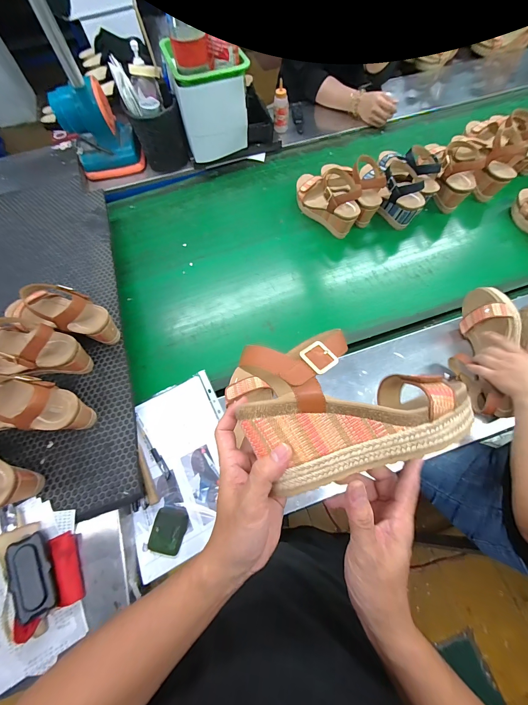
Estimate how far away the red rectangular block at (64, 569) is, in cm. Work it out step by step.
Edge pixels: (61, 534), (72, 605)
Real size ≈ 11.2 cm
Apparent size = √((72 − 61)² + (605 − 534)²) = 72 px
Focal length ≈ 280 px
Distance = focal length × real size / apparent size = 280 × 11.2 / 72 = 43.6 cm
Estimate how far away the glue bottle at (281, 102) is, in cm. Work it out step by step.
Edge pixels: (281, 77), (281, 134)
Real size ≈ 18.9 cm
Apparent size = 134 − 77 = 57 px
Distance = focal length × real size / apparent size = 280 × 18.9 / 57 = 92.8 cm
